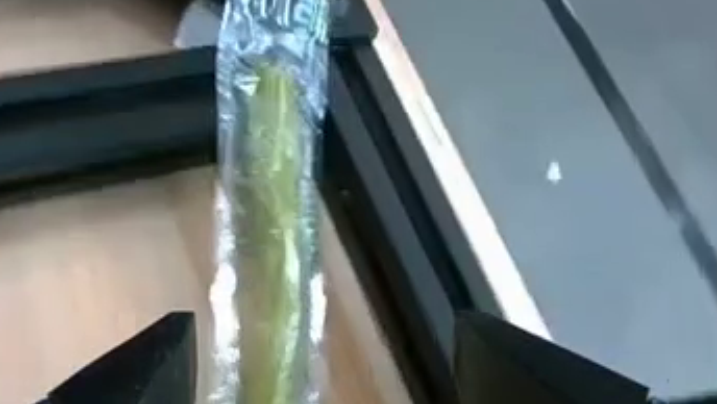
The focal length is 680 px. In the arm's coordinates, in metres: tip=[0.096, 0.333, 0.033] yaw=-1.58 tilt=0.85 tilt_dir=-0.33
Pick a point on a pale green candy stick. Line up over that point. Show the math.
Pale green candy stick: at (269, 242)
Where the gripper would land: (277, 380)
Offset right in the image ~ -0.004 m
Offset up in the image ~ 0.026 m
Image right, in the arm's axes = (cos(yaw), sin(yaw)) = (cos(-1.58), sin(-1.58)) = (-0.009, -1.000)
Image up, in the arm's axes = (-sin(yaw), cos(yaw)) = (1.000, -0.009)
Move = offset right * image right + offset up * image up = -0.004 * (-0.009, -1.000) + 0.026 * (1.000, -0.009) = (0.026, 0.004) m
Target = tip + move = (0.096, 0.333) + (0.026, 0.004) = (0.122, 0.337) m
Length of the move = sqrt(0.026**2 + 0.004**2) = 0.026 m
Lined up already (within 0.02 m)? 0.026 >= 0.02, so no
